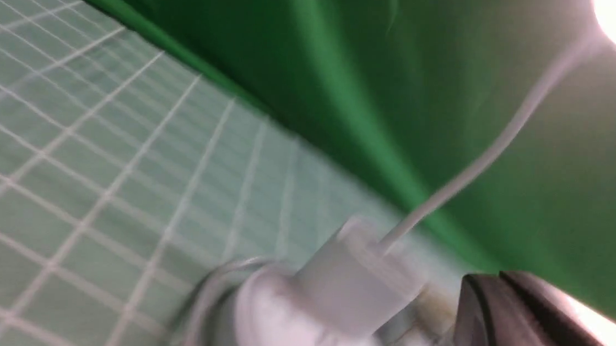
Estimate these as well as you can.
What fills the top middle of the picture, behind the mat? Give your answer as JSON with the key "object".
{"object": "green cloth or curtain"}
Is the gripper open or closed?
It's hard to tell, because only a dark part at the bottom right edge is in view.
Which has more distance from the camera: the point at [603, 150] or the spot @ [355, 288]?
The point at [603, 150]
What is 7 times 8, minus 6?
It's 50.
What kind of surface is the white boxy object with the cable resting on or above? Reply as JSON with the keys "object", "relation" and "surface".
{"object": "white boxy object with a cable", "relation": "on or above", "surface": "green mat with a pale grid"}
